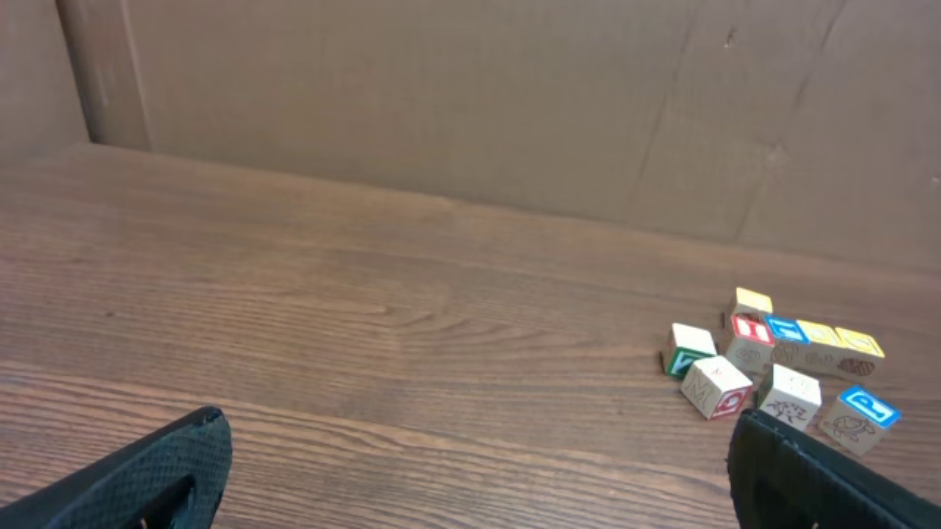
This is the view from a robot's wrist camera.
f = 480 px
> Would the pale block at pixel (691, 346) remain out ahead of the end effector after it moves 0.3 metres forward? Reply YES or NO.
NO.
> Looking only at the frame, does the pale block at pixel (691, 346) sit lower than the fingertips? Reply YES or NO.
NO.
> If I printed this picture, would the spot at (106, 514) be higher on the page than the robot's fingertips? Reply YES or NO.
NO.
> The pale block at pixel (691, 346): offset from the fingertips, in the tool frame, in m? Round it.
Right 0.17 metres, down 0.14 metres, forward 0.23 metres.
